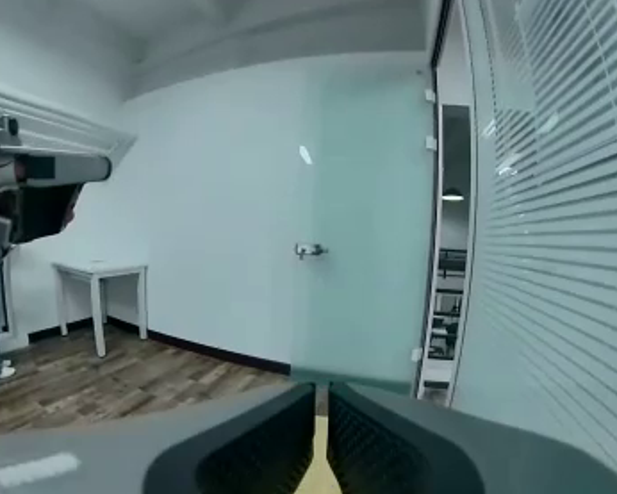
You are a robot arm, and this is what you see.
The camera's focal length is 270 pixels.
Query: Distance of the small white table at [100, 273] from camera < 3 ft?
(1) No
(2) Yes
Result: (1) No
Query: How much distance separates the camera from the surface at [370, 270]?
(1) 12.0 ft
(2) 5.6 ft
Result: (2) 5.6 ft
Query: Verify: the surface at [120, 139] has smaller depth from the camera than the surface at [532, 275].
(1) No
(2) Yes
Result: (1) No
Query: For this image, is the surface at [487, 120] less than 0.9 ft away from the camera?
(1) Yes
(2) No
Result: (2) No
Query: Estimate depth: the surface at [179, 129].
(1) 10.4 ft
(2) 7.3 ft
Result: (2) 7.3 ft
